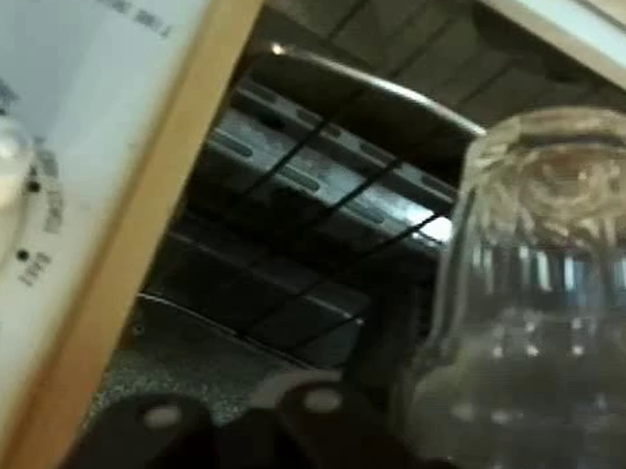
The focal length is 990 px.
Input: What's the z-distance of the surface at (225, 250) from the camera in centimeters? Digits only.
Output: 34.9
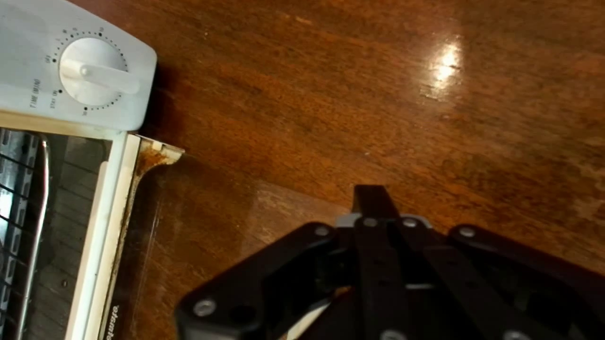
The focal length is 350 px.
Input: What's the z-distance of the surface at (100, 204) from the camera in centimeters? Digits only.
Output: 24.0
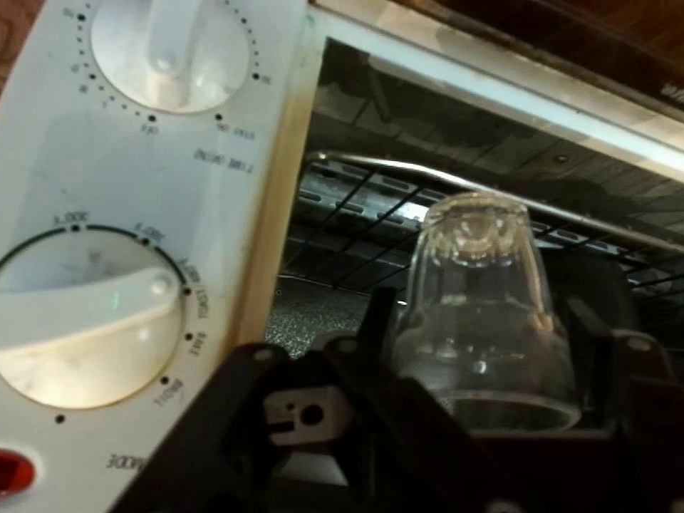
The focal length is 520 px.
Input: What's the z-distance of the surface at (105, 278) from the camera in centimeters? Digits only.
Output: 11.8
